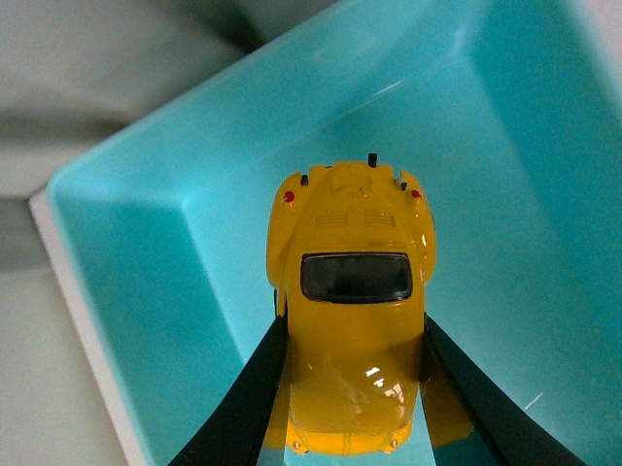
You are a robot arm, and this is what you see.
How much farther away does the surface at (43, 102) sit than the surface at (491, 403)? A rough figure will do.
around 0.14 meters
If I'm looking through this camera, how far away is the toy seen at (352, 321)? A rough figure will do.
around 0.09 meters
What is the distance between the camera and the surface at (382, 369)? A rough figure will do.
around 0.09 meters
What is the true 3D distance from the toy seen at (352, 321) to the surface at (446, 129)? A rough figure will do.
around 0.20 meters
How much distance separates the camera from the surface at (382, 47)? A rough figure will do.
around 0.20 meters
